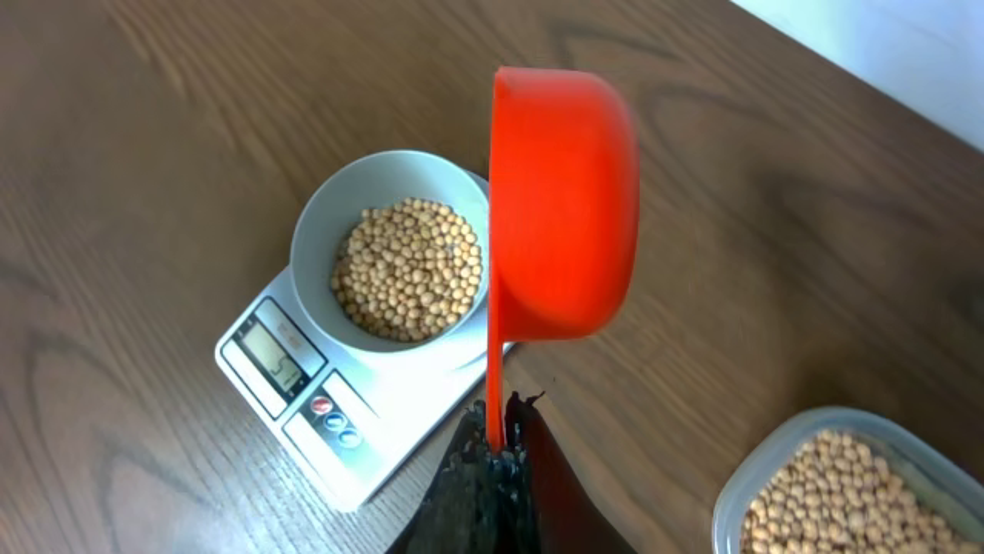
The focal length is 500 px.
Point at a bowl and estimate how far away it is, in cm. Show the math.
Position in the image: (391, 176)
Endpoints: (388, 151), (388, 362)
Apparent span = 362 − 151 = 211 px
Actual span ≈ 12.1 cm
Distance = focal length × actual span / apparent span = 500 × 12.1 / 211 = 28.7 cm
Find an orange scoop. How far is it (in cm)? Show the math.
Position in the image: (565, 151)
Endpoints: (491, 259), (632, 261)
Apparent span = √((632 − 491)² + (261 − 259)²) = 141 px
Actual span ≈ 2.9 cm
Distance = focal length × actual span / apparent span = 500 × 2.9 / 141 = 10.3 cm
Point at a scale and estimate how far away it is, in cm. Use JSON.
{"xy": [349, 414], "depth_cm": 32.2}
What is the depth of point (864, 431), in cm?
24.3
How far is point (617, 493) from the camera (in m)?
0.309
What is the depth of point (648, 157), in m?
0.359
